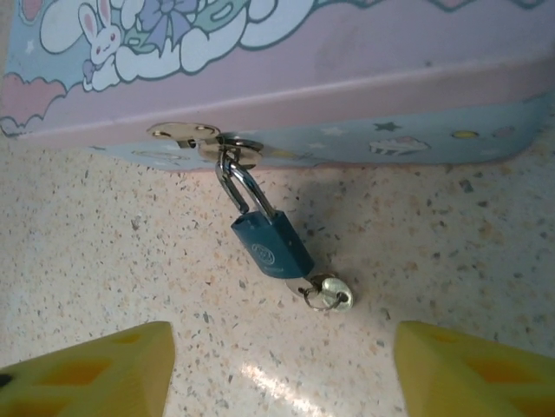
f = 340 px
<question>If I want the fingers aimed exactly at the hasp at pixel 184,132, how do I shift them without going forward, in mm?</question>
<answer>left by 27, up by 51</answer>
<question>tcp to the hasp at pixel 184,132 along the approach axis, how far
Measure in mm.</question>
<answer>22</answer>
